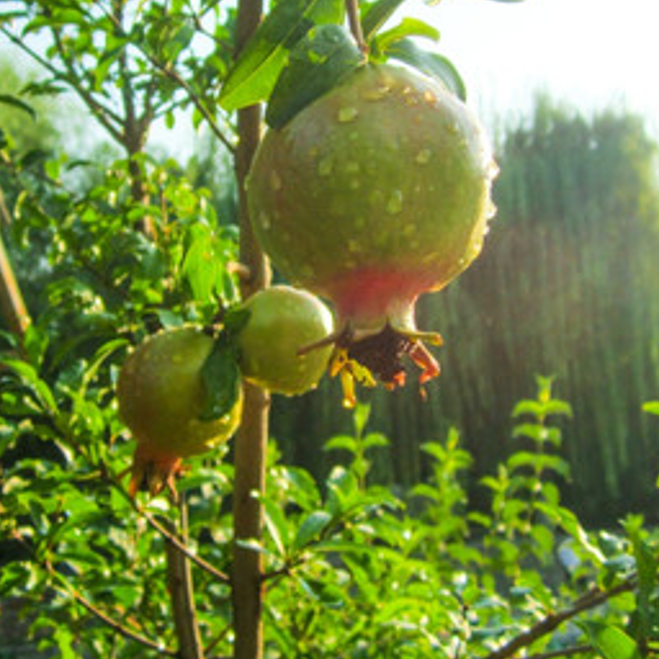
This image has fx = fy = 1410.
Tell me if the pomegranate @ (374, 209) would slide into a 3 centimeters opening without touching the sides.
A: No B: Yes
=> A: No
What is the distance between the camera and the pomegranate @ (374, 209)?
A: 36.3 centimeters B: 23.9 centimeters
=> A: 36.3 centimeters
